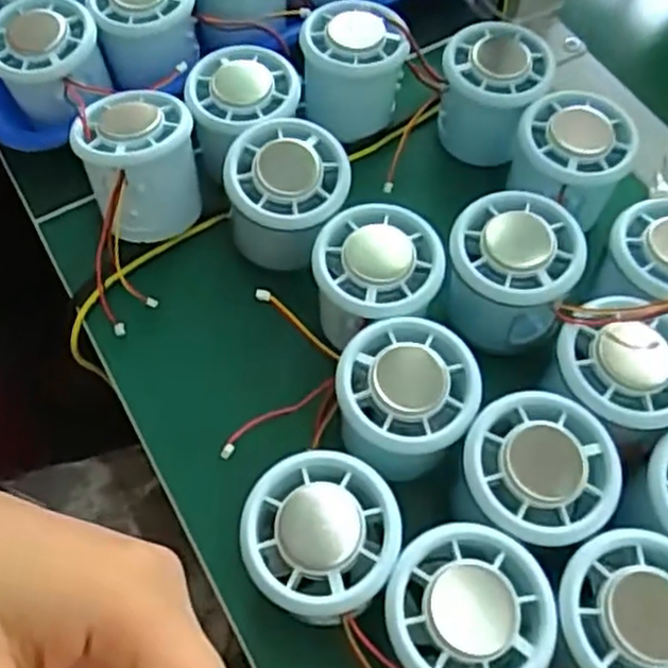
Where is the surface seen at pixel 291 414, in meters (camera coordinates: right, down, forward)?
(-0.019, 0.035, 0.347)

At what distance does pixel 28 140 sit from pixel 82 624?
11.01 inches

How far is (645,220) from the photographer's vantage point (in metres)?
0.343

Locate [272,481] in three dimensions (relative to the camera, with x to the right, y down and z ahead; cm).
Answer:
(-2.3, 5.4, 29.3)

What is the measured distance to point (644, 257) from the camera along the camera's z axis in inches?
13.27

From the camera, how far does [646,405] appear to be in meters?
0.306

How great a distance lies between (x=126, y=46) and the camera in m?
0.400

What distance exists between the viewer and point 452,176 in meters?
0.438

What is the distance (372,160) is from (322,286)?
0.119 m

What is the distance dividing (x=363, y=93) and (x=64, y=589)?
283mm

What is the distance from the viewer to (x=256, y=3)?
41.0 centimetres

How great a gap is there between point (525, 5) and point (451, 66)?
106mm

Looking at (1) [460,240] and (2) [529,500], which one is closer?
(2) [529,500]

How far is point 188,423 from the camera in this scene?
14.31 inches

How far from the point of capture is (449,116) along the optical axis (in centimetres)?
40.8

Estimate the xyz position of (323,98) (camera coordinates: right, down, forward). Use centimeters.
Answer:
(-0.6, -12.6, 40.3)

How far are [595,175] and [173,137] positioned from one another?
0.196 meters

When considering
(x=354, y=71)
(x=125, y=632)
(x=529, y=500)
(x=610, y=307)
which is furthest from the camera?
(x=354, y=71)

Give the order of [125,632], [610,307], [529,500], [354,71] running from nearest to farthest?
[125,632], [529,500], [610,307], [354,71]

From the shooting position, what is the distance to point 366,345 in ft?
1.046

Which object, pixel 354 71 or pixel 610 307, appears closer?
pixel 610 307

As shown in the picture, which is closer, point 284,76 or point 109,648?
point 109,648

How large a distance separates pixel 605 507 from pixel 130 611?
0.579ft
